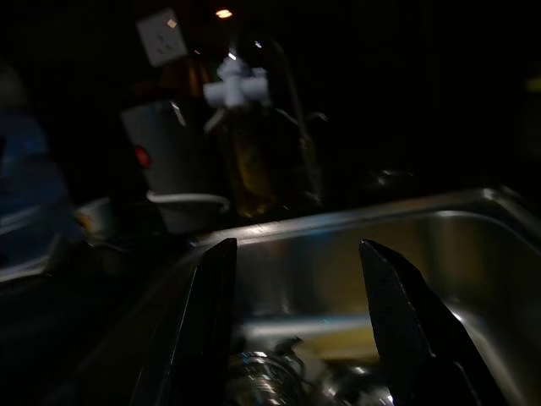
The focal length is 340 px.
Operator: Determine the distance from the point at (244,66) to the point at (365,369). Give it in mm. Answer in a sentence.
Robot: A straight line from the point at (244,66) to the point at (365,369) would be 394 millimetres long.
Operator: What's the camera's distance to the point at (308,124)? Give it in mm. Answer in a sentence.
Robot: From where the picture was taken, the point at (308,124) is about 558 millimetres away.
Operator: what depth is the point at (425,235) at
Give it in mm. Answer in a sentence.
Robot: In this image, the depth of the point at (425,235) is roughly 482 millimetres.
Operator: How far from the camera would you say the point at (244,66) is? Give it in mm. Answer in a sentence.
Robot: The camera sees the point at (244,66) at a depth of 414 millimetres.
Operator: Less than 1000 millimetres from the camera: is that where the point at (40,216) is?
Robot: Yes
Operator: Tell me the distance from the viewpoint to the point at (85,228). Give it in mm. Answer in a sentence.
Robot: The camera sees the point at (85,228) at a depth of 696 millimetres.
